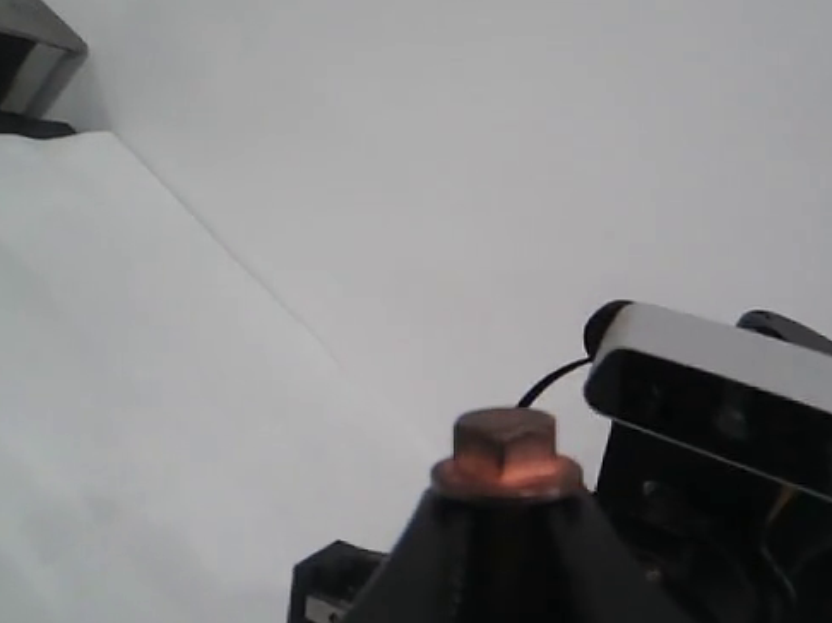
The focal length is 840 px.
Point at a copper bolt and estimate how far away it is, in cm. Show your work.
Position in the image: (504, 447)
Opposite edges: (507, 409), (507, 498)
Apparent size = 498 - 409 = 89 px
Physical size ≈ 1.2 cm
Depth = focal length · physical size / apparent size = 840 · 1.2 / 89 = 11.3 cm
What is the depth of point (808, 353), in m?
0.189
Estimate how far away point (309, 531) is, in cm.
55.1
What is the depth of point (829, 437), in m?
0.182
